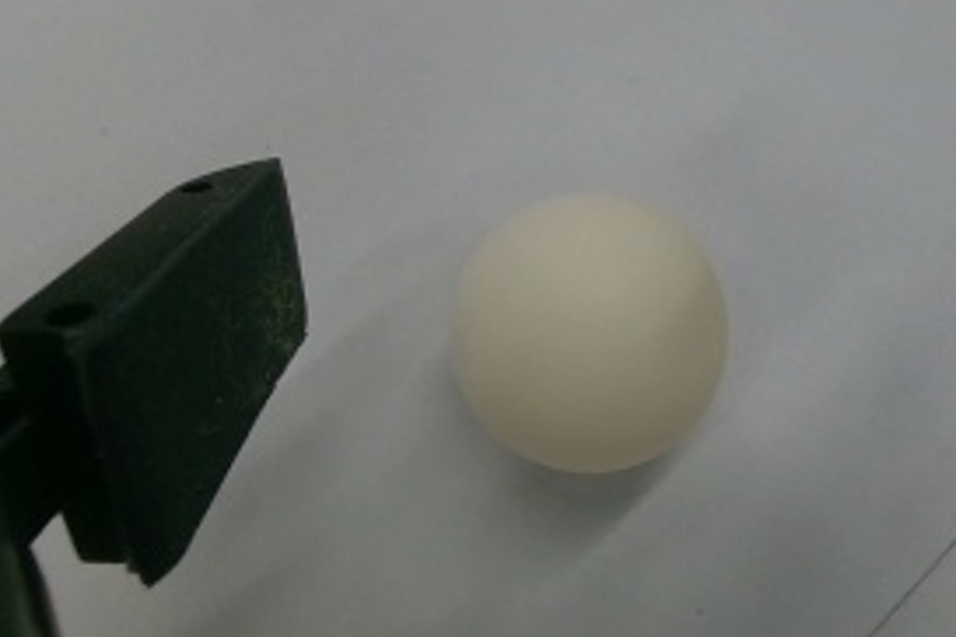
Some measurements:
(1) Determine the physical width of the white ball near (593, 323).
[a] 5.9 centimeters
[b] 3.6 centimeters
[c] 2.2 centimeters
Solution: [b]
